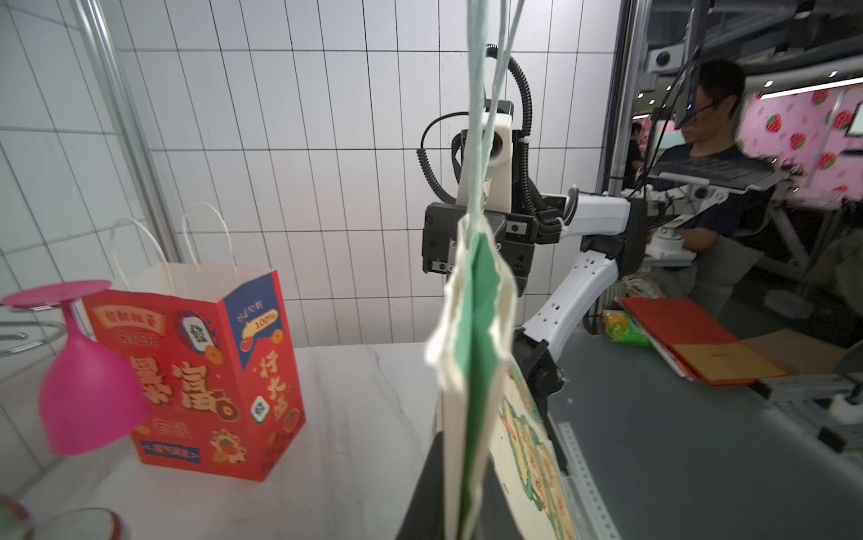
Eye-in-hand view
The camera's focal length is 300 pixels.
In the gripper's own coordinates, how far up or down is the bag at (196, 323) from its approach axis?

down by 5 inches

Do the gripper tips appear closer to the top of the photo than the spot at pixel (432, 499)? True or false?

true

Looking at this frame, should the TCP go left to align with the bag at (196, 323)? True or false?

true

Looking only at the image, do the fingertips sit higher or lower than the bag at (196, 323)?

lower

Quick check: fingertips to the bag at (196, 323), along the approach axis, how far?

~9 inches

